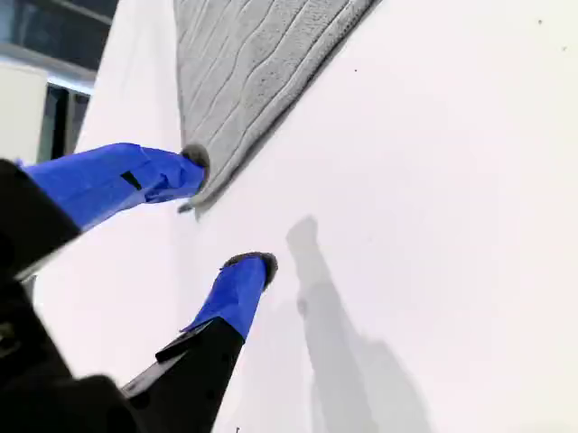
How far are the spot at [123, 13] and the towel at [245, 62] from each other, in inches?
About 13.1 in, straight-line.
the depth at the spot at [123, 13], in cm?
The spot at [123, 13] sits about 46.5 cm away.
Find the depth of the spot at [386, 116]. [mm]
I'd estimate 139 mm.
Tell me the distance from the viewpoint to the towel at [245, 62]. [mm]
Roughly 218 mm.
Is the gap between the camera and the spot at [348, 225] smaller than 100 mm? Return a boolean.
false
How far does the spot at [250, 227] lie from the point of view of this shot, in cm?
The camera is 19.4 cm from the spot at [250, 227].
